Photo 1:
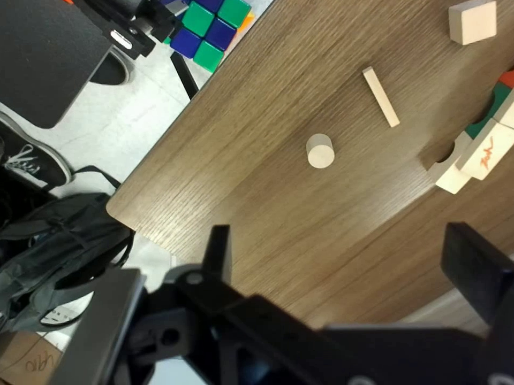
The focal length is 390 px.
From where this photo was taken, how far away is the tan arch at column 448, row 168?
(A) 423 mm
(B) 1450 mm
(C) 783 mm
A
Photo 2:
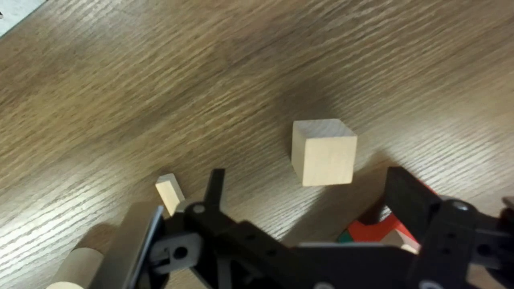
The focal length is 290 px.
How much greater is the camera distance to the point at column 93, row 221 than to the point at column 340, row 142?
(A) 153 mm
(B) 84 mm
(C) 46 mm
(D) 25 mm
C
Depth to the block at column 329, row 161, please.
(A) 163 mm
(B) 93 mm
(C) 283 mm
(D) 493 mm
A
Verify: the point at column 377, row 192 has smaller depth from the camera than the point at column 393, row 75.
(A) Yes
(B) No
B
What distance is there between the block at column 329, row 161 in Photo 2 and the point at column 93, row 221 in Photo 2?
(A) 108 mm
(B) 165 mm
B
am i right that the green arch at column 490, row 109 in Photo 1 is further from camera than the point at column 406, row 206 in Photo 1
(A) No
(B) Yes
A
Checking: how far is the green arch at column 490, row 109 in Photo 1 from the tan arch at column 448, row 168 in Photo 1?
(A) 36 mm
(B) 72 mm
B
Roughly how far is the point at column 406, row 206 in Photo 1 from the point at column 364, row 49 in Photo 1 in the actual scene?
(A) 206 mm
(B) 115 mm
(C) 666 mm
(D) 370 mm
A
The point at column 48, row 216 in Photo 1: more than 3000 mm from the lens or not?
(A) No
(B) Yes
A
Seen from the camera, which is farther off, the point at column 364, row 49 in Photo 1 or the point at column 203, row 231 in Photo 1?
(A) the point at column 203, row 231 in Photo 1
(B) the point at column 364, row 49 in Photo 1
A
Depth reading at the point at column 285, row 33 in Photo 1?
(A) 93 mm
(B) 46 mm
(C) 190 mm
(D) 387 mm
D
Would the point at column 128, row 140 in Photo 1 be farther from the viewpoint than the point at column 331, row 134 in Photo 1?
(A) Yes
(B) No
A
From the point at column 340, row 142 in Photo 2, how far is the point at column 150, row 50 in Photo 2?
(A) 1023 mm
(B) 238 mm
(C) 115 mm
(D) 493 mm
C
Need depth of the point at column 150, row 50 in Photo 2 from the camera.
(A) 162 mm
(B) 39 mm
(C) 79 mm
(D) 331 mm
A
